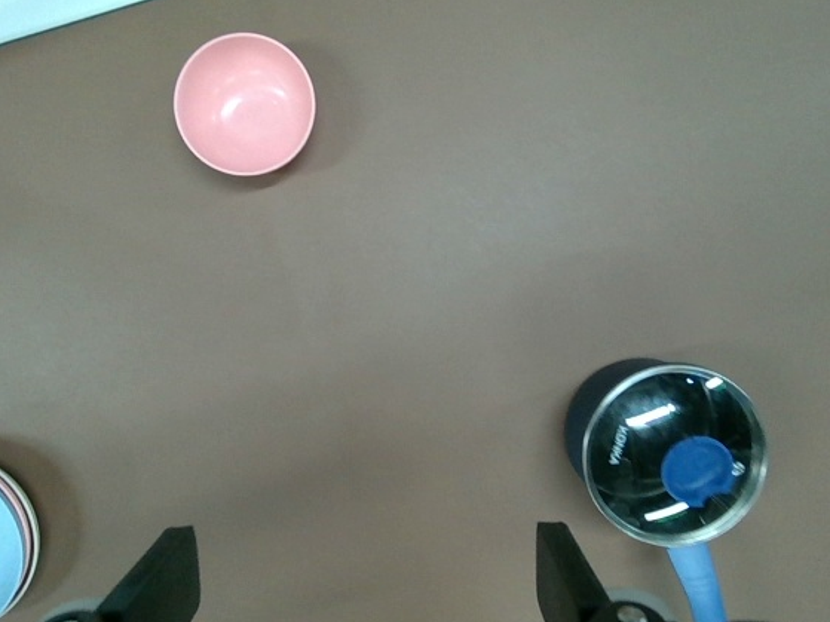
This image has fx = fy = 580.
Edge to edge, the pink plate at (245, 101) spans 138 mm.
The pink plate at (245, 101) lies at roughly 594 mm from the camera.
